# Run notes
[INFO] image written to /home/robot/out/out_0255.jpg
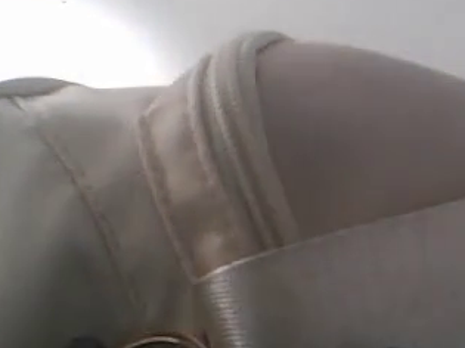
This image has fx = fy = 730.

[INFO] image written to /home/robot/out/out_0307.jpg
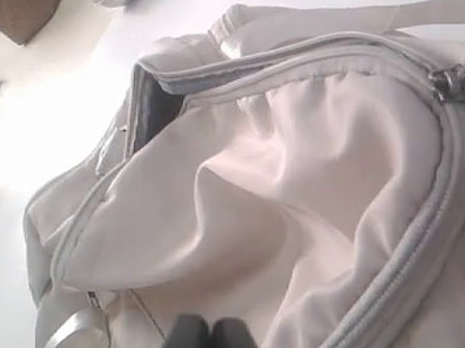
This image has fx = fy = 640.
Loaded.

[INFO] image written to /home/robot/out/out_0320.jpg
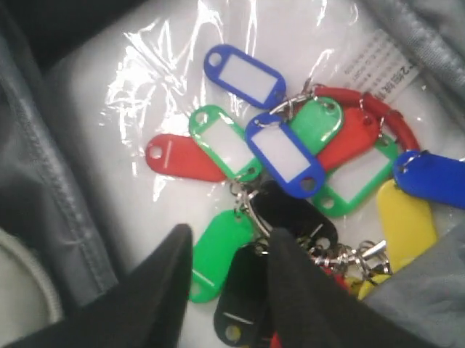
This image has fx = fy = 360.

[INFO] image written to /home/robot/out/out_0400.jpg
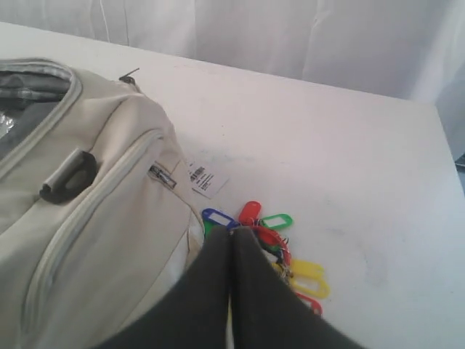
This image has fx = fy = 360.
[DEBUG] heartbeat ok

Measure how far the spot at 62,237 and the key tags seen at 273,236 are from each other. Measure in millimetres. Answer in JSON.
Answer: {"value_mm": 265}
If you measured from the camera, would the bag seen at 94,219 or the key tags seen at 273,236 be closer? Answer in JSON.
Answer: {"value": "bag"}
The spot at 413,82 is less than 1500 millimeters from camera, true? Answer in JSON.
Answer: {"value": true}
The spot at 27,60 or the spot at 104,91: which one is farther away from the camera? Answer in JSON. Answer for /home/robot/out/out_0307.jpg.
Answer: {"value": "spot at 27,60"}
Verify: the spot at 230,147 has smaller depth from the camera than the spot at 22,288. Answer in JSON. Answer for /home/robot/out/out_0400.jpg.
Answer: {"value": false}
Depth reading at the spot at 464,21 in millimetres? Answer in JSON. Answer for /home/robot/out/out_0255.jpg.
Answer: {"value_mm": 303}
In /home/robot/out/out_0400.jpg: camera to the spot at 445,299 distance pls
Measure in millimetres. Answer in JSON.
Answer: {"value_mm": 413}
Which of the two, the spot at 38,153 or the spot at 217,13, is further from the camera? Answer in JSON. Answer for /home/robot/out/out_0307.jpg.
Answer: {"value": "spot at 38,153"}
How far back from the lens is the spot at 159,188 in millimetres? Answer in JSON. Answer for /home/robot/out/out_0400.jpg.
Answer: {"value_mm": 408}
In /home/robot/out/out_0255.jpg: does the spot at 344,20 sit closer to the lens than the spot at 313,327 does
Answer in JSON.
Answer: {"value": false}
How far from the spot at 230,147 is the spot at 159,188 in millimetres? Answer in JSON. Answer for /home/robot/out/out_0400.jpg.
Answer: {"value_mm": 190}
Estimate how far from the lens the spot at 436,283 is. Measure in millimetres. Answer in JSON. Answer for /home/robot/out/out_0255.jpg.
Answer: {"value_mm": 134}
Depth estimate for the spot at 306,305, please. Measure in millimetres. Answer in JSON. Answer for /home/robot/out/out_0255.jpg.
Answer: {"value_mm": 130}
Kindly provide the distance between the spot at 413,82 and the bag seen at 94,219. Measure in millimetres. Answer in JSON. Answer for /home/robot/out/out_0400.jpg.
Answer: {"value_mm": 695}
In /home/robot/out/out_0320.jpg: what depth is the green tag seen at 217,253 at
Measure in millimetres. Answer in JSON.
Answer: {"value_mm": 170}
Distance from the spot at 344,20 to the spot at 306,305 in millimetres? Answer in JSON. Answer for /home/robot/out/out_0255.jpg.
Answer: {"value_mm": 243}
